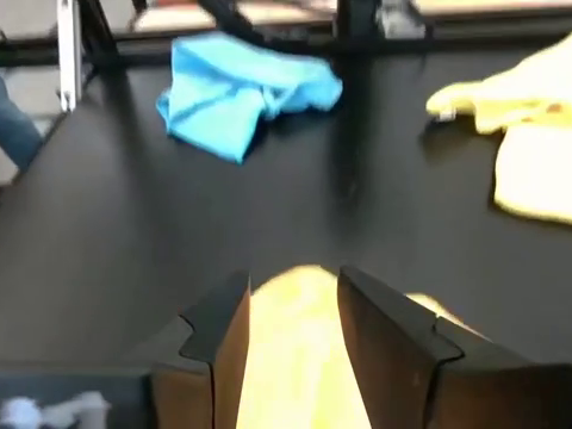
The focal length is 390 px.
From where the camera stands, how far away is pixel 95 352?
260 millimetres

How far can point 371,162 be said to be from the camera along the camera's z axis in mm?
371

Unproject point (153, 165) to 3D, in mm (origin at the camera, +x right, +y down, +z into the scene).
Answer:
(-136, -51, 386)

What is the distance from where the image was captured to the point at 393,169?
0.36 m

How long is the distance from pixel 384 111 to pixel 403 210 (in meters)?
0.14

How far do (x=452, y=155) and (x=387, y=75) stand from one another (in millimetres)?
148

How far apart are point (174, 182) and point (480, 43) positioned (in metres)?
0.41

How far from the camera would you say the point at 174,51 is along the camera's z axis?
1.456ft

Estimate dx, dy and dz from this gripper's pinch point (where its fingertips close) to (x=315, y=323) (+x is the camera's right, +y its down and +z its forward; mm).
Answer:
(17, 54, 153)

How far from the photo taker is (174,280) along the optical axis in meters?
0.29

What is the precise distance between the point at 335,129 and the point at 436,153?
0.10m

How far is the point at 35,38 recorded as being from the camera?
56.3cm

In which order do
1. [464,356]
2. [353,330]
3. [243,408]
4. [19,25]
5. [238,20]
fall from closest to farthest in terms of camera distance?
[464,356] < [353,330] < [243,408] < [238,20] < [19,25]

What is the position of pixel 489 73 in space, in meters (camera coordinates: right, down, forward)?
(0.229, -0.160, 0.456)

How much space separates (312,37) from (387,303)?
1.602 feet

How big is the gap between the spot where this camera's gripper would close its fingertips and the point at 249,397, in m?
0.16

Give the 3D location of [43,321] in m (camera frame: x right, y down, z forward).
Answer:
(-0.183, 0.081, 0.277)

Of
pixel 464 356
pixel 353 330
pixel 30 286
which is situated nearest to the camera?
pixel 464 356

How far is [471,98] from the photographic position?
1.248 feet

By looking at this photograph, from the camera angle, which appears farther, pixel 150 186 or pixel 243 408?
pixel 150 186

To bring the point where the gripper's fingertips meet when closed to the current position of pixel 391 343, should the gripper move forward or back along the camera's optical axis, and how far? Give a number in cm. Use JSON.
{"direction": "back", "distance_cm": 3.6}

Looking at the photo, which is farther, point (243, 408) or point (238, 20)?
point (238, 20)

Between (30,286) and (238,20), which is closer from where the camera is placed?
(30,286)

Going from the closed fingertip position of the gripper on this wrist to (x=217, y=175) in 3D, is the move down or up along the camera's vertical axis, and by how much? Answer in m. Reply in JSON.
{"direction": "up", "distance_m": 0.057}

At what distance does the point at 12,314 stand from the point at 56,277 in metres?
0.04

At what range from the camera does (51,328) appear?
273 millimetres

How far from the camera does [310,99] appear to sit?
41.7 cm
